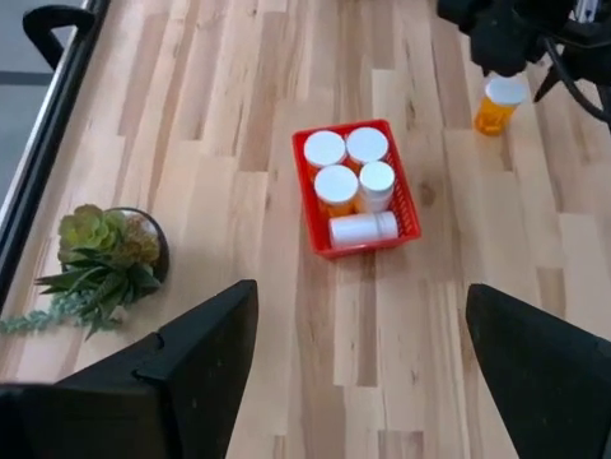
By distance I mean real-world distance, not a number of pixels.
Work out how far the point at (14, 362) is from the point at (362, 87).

About 52.2 cm

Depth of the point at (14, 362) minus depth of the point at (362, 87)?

About -13.3 cm

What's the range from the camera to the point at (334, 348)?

About 42.8 cm

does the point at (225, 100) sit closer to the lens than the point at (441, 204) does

Nope

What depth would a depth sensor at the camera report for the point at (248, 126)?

About 55.2 cm

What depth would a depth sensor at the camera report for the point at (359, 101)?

About 56.2 cm

